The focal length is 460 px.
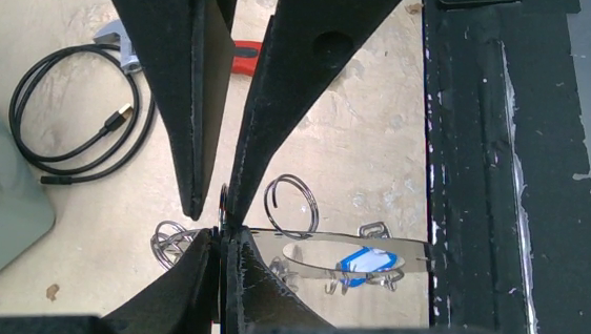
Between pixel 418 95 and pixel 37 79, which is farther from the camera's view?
pixel 37 79

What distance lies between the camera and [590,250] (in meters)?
0.34

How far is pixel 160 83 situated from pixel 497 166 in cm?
32.9

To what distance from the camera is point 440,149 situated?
38.0 cm

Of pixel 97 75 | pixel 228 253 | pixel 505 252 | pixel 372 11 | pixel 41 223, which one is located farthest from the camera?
pixel 97 75

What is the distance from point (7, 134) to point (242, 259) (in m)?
0.43

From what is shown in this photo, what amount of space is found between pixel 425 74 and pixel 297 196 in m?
0.15

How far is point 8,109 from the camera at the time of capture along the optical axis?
0.45 metres

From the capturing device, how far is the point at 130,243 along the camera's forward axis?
0.39 metres

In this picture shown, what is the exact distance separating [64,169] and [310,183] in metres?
0.24

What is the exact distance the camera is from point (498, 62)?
395mm

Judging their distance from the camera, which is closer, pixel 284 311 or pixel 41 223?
pixel 284 311

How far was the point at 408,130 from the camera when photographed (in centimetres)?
39.1

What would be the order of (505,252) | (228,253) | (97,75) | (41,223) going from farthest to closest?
(97,75)
(41,223)
(505,252)
(228,253)

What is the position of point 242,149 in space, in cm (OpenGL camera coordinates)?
(-1.3, 0.4, -11.0)

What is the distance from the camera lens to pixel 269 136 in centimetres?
10.4

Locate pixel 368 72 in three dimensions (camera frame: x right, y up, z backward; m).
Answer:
(0.065, 0.085, -0.414)

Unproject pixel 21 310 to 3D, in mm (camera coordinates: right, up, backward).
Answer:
(-243, -127, -380)

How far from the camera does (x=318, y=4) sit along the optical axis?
7.2cm

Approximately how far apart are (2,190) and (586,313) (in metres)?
0.42

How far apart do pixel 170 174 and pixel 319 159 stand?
134mm

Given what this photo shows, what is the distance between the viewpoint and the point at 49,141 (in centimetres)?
43.4

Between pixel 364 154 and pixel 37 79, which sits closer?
pixel 364 154
